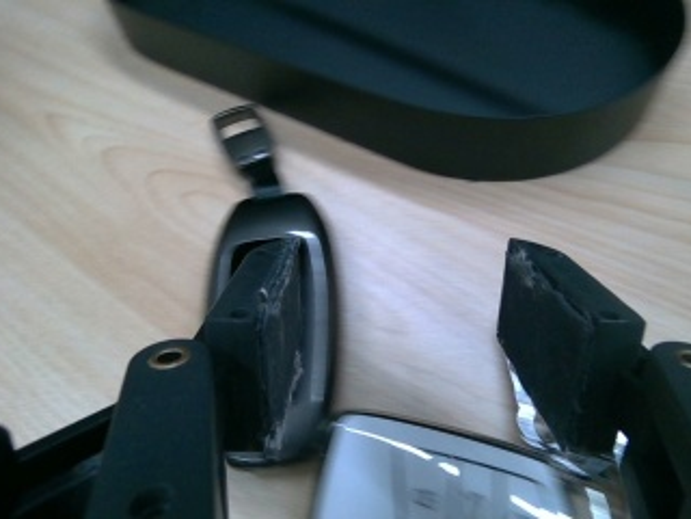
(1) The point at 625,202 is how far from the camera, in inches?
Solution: It's 6.5 in away.
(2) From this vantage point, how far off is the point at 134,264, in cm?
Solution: About 17.1 cm from the camera.
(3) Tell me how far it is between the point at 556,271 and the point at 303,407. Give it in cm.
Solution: 7.1 cm or so.
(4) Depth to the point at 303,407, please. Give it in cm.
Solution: I'd say 12.1 cm.
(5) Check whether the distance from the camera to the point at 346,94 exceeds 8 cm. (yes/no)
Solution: yes
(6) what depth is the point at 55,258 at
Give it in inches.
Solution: I'd estimate 7.0 in.
